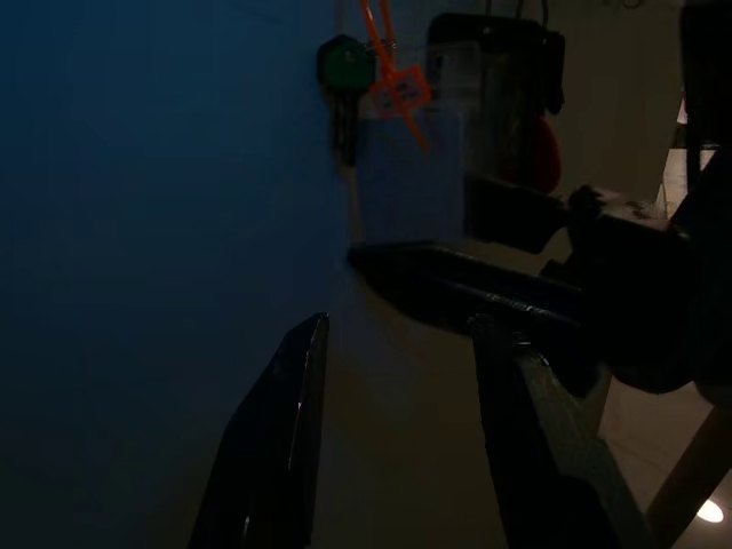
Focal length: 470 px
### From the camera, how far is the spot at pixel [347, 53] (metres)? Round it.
The spot at pixel [347, 53] appears at a camera distance of 0.19 metres.

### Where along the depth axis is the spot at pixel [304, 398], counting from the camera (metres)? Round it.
The range from the camera to the spot at pixel [304, 398] is 0.08 metres.

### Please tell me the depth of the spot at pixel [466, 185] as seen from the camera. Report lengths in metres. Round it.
In this image, the depth of the spot at pixel [466, 185] is roughly 0.18 metres.

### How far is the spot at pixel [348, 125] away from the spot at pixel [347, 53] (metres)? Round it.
The distance separating the spot at pixel [348, 125] and the spot at pixel [347, 53] is roughly 0.03 metres.

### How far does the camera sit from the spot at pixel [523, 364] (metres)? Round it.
Measured from the camera, the spot at pixel [523, 364] is 0.08 metres away.

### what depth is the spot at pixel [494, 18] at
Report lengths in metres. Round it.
The z-distance from the camera to the spot at pixel [494, 18] is 0.24 metres.

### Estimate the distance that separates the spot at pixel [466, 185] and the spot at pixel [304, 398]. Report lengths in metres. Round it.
The estimated distance from the spot at pixel [304, 398] to the spot at pixel [466, 185] is 0.13 metres.

